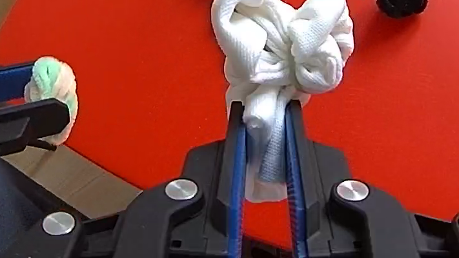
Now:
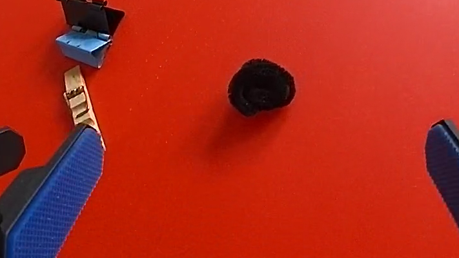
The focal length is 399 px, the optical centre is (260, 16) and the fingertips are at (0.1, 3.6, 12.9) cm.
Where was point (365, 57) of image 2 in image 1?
out of view
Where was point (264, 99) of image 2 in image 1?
[406, 4]
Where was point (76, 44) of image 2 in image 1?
out of view
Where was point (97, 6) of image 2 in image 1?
out of view
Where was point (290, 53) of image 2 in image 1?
out of view
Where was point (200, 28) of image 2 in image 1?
out of view
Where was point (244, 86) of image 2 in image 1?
out of view
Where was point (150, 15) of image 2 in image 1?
out of view
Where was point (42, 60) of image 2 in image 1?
out of view
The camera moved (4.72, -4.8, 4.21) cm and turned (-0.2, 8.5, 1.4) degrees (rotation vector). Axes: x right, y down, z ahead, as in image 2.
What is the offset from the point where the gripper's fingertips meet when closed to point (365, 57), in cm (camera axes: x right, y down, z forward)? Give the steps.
In image 1: out of view, so can't triangulate
Estimated depth ≈ 20.6 cm
Right of the camera ≈ 5.6 cm
Down from the camera ≈ 2.1 cm
Offset = (right, down, depth) - fingertips = (5.6, 2.1, 20.6) - (0.1, 3.6, 12.9) = (5.5, -1.5, 7.7) cm
Between the fingers? no
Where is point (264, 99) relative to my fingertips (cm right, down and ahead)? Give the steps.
In image 1: (406, 4)
Lens distortion: small
With the camera's turn undone = (406, 4) rotated by (0.2, -8.5, -1.4) degrees = (342, 0)
Shift in y = 0 - 99 = -99 px
Pixels from centre = 0 - 16 = -16 px
Depth = (focal length * move down - pixels from centre * move ahead) / shift = (399 * (-4.8) - (-16) * 4.21) / (-99) = (-1915.2 - (-67.36)) / (-99) = -1847.84 / (-99) = 18.7 cm
Right of the camera = (x - centre x) * depth / focal length = (264 - 260) * 18.7 / 399 = 0.2 cm
Down from the camera = (y - centre y) * depth / focal length = (99 - 16) * 18.7 / 399 = 3.9 cm
Offset = (right, down, depth) - fingertips = (0.2, 3.9, 18.7) - (0.1, 3.6, 12.9) = (0.1, 0.3, 5.8) cm
Between the fingers? no
